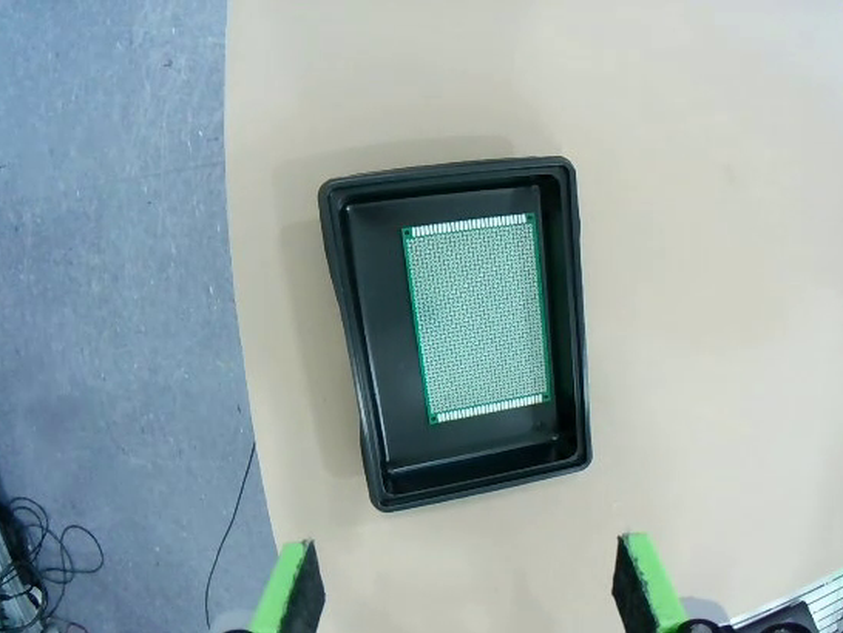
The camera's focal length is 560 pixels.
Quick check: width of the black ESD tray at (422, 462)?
13.1 cm
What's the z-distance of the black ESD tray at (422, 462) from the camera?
34.5 cm
